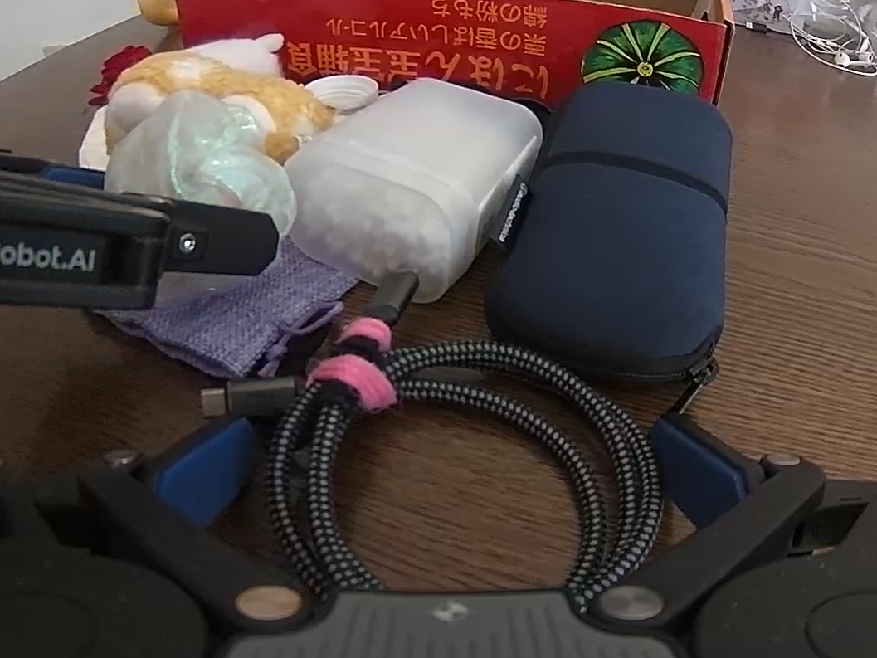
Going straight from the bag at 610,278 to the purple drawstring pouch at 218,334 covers 114 mm.
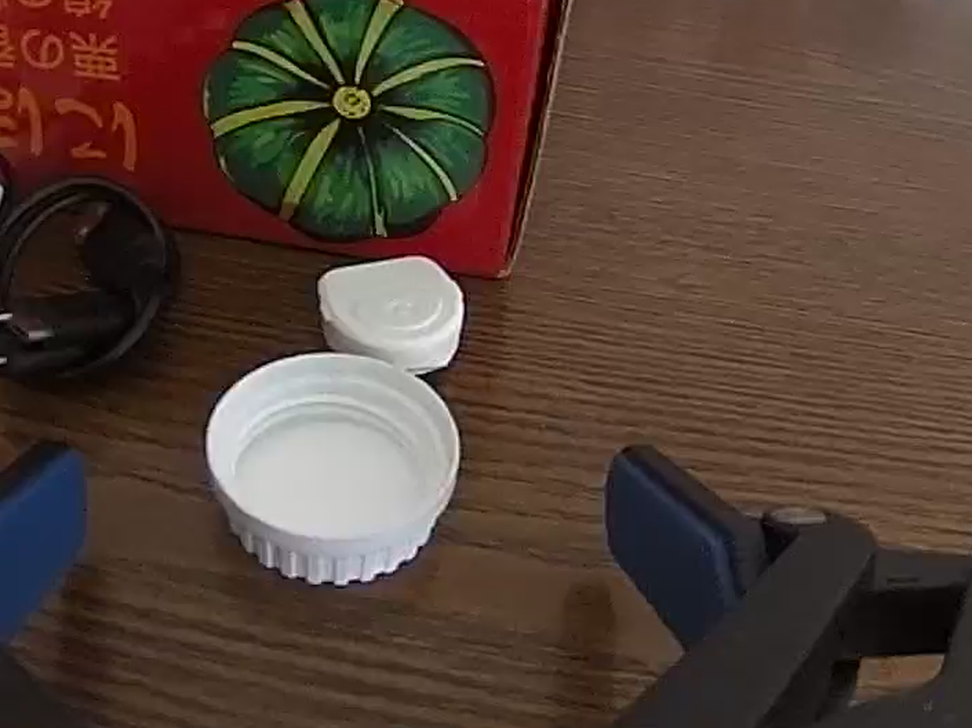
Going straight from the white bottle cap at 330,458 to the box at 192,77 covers 84 mm.
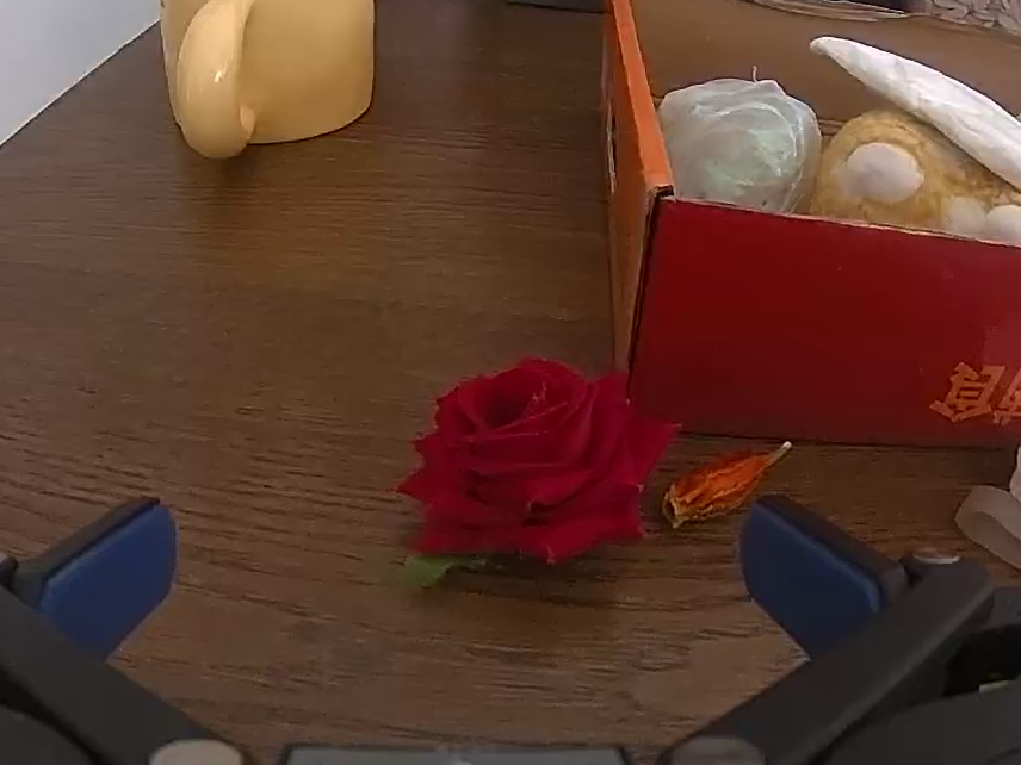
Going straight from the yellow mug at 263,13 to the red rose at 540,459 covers 231 mm.
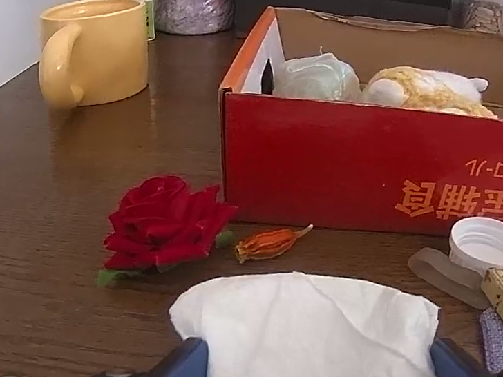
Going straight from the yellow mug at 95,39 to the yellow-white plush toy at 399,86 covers 237 mm.
